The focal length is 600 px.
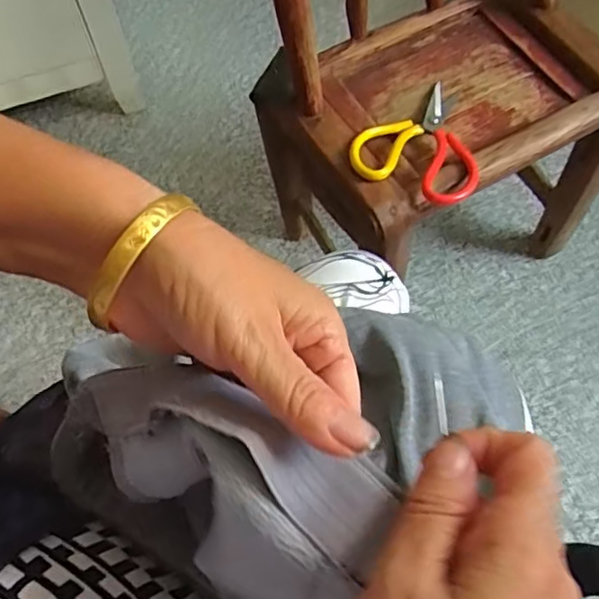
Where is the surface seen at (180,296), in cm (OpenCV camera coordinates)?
(-4.0, -0.1, 20.1)

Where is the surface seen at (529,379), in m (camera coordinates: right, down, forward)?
(0.325, 0.113, 0.853)

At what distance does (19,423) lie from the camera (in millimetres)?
408

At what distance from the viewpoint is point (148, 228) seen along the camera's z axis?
20.3cm

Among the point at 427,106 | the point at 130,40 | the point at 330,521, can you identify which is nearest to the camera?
the point at 330,521

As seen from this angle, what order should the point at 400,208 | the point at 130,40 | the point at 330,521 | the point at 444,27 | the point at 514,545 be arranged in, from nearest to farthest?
1. the point at 514,545
2. the point at 330,521
3. the point at 400,208
4. the point at 444,27
5. the point at 130,40

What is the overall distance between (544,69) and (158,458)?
0.681 m

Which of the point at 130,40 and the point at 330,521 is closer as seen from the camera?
the point at 330,521

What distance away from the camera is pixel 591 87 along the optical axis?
70.3 centimetres

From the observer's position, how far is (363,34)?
0.713 m

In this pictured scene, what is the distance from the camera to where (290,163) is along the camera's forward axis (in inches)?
30.26

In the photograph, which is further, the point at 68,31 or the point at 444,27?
the point at 68,31

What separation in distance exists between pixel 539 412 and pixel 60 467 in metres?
0.685

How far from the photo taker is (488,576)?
167mm

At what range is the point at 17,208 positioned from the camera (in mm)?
210

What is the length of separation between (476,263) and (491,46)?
1.070ft

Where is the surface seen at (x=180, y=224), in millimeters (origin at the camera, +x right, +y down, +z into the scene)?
(-41, -26, 209)

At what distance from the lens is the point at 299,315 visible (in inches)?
8.78

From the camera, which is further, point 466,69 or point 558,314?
point 558,314

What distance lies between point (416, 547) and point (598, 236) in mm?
915

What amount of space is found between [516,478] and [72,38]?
3.127ft

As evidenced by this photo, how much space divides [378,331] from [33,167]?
23.0 cm

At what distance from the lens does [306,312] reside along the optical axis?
0.224m
